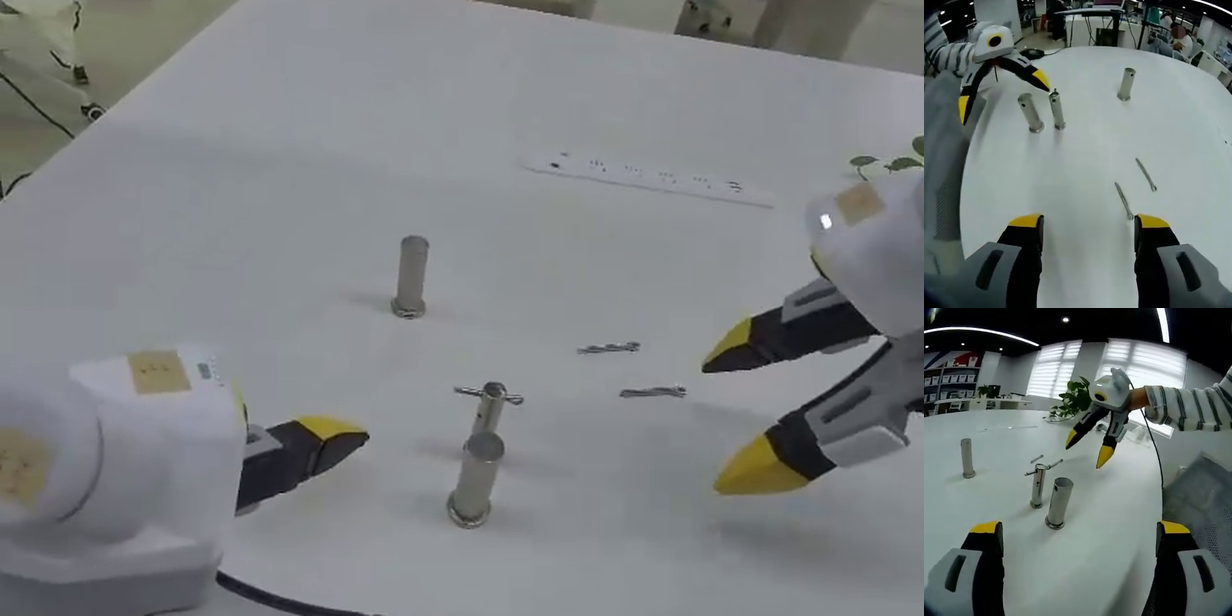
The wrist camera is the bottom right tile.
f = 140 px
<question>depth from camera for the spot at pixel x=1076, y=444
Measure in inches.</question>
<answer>19.6 in.</answer>
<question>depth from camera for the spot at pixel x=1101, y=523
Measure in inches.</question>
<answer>7.1 in.</answer>
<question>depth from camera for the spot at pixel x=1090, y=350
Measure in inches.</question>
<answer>90.9 in.</answer>
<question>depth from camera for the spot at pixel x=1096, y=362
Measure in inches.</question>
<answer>91.1 in.</answer>
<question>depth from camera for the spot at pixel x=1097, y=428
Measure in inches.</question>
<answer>38.9 in.</answer>
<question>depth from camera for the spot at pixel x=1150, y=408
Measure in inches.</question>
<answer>10.9 in.</answer>
